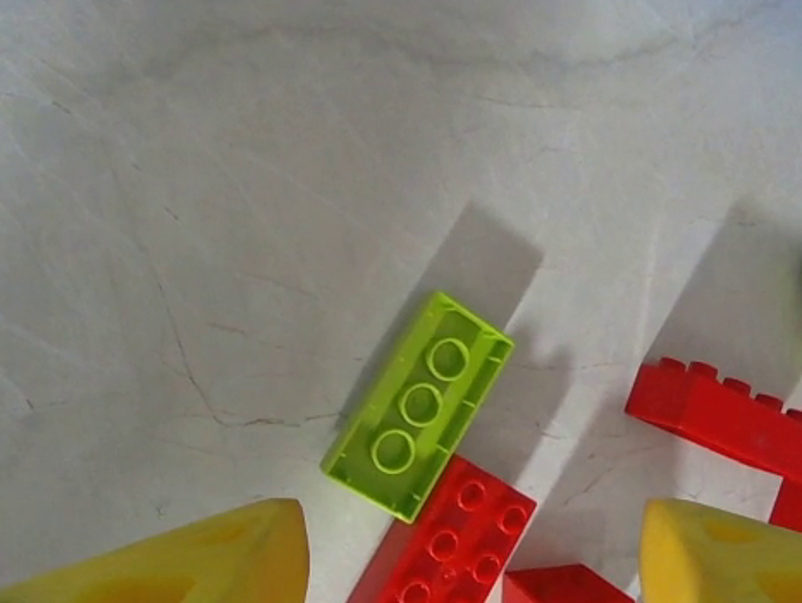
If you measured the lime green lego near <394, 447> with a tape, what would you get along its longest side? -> Around 62 mm.
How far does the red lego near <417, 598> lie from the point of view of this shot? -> Around 194 mm.
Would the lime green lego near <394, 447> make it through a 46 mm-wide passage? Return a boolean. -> True
